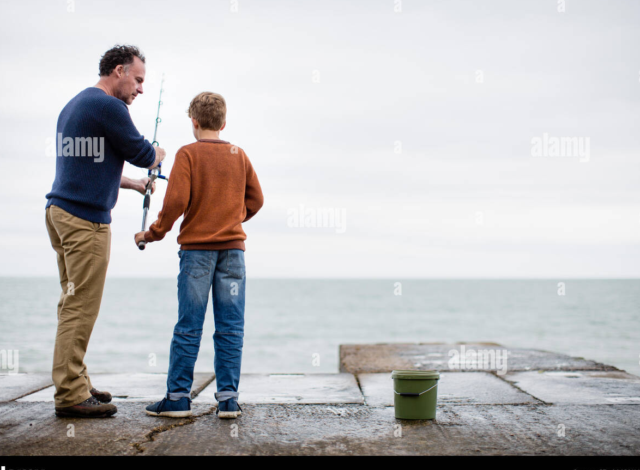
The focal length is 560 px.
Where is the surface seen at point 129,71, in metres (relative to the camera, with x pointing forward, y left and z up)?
(3.35, 1.13, 0.98)

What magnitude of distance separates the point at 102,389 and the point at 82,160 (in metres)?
1.95

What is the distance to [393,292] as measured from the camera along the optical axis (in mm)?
69199

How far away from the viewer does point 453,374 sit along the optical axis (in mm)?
5035

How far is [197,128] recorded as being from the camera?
11.0ft

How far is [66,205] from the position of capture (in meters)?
3.12

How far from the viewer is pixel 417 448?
2490mm

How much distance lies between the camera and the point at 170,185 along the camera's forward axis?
316cm

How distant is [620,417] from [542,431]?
669 millimetres

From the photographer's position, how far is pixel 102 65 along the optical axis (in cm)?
334

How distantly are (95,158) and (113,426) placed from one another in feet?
4.80

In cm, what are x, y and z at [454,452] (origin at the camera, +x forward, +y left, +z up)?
(240, -58, -94)

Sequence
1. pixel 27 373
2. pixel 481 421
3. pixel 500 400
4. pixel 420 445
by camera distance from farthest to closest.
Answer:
pixel 27 373
pixel 500 400
pixel 481 421
pixel 420 445

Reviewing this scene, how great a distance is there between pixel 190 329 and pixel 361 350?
424 centimetres

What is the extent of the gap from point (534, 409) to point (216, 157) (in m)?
2.44

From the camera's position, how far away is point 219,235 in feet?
10.5

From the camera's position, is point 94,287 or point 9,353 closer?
point 94,287

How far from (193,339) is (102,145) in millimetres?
1209

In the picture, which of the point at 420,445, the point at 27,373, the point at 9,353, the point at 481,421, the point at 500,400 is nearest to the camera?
the point at 420,445

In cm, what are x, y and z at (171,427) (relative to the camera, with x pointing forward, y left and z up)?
(289, 77, -100)

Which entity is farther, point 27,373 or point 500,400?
point 27,373

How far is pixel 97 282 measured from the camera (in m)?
3.15

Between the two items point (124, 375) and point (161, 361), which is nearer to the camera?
point (124, 375)
